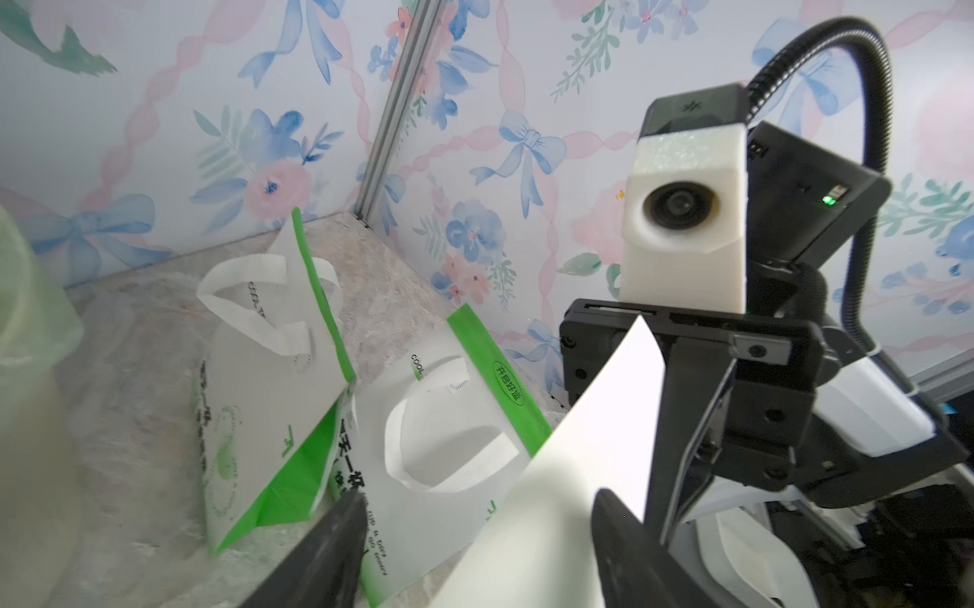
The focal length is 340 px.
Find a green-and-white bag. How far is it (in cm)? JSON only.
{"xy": [275, 372], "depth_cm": 30.1}
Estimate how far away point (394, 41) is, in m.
0.634
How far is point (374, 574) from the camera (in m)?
0.368
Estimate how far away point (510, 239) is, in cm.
74.5
